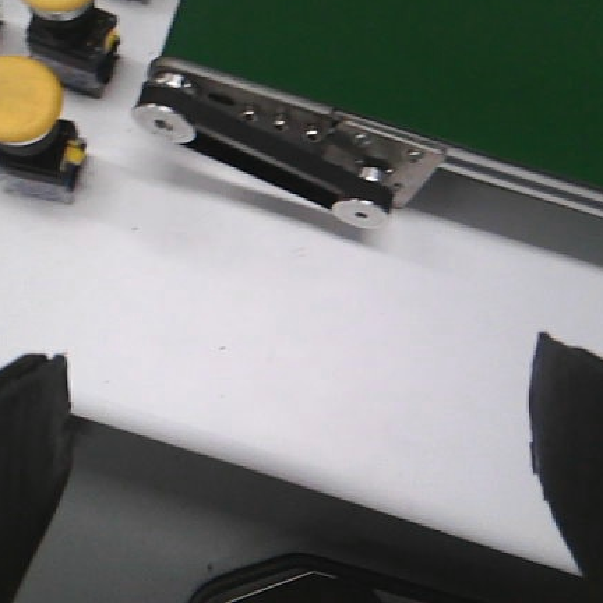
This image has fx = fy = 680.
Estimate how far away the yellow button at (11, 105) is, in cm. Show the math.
True span ≈ 3.6 cm
Endpoints: (11, 56), (11, 143)
Apparent span = 143 − 56 = 87 px
Depth = focal length × true span ÷ apparent span = 680 × 3.6 ÷ 87 = 28.1 cm
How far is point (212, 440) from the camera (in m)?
0.309
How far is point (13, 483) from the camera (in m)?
0.084
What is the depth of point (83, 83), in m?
0.345
